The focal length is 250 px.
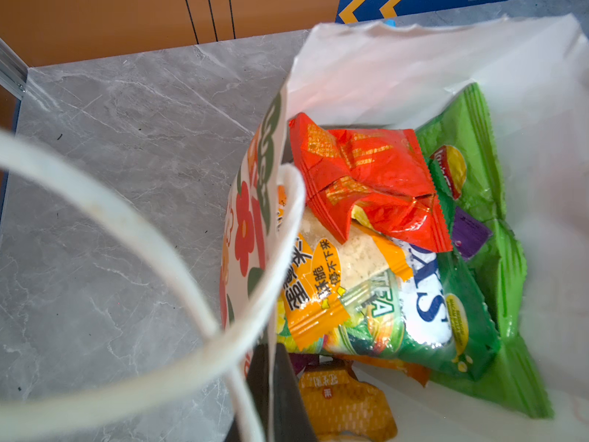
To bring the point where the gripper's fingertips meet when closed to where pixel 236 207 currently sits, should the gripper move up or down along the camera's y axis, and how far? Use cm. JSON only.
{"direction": "up", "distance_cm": 5.7}

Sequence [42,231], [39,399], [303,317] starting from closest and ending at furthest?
1. [303,317]
2. [39,399]
3. [42,231]

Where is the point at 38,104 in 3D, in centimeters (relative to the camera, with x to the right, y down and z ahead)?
(-44.2, -18.8, 38.3)

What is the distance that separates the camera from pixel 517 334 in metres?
0.140

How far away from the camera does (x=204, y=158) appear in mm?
380

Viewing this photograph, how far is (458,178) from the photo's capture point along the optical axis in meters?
0.171

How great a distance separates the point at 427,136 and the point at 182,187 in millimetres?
319

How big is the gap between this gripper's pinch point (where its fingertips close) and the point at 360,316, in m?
0.063

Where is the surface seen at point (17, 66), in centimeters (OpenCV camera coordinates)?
(-50.5, -26.3, 40.0)

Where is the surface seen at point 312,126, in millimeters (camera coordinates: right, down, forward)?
(10, -54, 151)

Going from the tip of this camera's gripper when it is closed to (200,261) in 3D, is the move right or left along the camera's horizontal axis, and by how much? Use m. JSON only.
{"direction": "left", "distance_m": 0.123}

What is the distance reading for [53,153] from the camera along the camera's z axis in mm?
361

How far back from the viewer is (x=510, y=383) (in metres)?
0.130

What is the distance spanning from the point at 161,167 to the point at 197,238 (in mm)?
127

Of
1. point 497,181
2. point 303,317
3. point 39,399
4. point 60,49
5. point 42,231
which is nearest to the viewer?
point 303,317

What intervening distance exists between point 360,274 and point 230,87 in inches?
15.98

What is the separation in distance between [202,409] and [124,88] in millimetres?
479

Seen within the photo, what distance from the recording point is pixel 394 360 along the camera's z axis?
15.1cm

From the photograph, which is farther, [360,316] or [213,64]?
[213,64]

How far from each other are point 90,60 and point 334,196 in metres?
0.555

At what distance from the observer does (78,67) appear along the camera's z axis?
411mm

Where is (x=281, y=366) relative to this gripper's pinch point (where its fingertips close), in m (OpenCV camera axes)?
(0.005, -0.006, -0.015)

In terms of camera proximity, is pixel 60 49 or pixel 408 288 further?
pixel 60 49

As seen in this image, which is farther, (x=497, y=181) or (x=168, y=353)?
(x=168, y=353)

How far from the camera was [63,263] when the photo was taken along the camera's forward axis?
0.317 m

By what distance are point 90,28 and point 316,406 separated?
60.5 cm

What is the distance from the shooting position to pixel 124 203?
34.1cm
